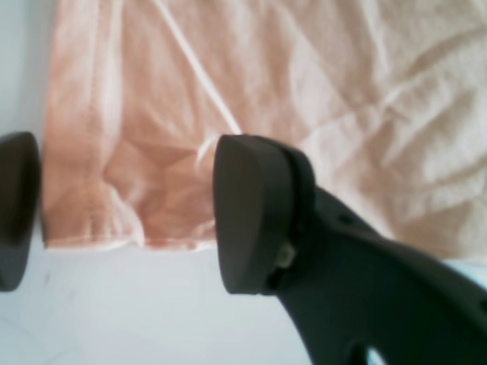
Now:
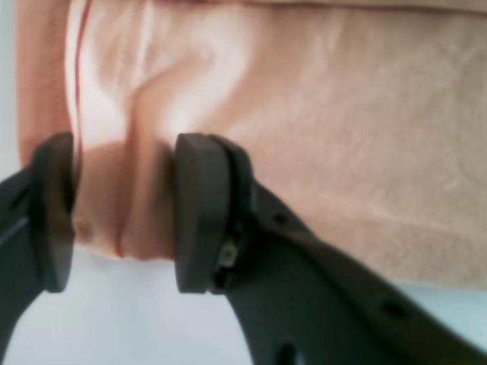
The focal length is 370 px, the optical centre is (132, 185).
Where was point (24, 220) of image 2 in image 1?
on the gripper
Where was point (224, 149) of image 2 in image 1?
on the gripper
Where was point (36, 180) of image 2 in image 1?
on the gripper
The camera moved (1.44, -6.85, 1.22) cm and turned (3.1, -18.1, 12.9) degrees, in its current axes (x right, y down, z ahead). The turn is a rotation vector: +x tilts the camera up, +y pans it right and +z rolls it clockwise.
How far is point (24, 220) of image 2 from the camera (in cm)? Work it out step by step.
Match in image 1: it moves with the camera, so can't triangulate
Depth by eye ≈ 8.4 cm
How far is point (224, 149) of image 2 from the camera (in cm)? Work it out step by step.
Match in image 1: it moves with the camera, so can't triangulate
Depth by eye ≈ 9.1 cm
